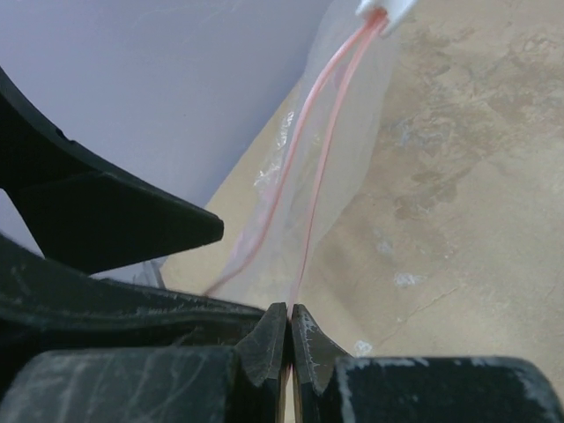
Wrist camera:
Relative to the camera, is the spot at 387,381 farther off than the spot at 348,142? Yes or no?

no

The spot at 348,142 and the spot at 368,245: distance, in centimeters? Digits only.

13.0

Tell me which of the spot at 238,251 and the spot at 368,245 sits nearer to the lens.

spot at 368,245

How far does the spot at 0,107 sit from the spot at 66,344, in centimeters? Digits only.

8.8

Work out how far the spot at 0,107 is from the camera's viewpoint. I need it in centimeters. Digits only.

12.8

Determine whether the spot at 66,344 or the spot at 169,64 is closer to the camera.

spot at 66,344

